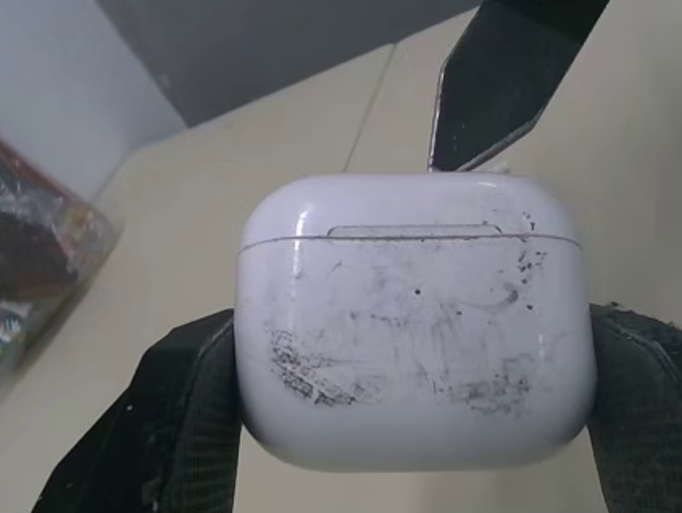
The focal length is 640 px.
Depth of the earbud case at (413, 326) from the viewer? 8.4 cm.
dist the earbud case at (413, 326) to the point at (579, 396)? 2.4 cm.
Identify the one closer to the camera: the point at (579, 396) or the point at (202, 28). The point at (579, 396).
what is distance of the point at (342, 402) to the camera 8.4 cm.
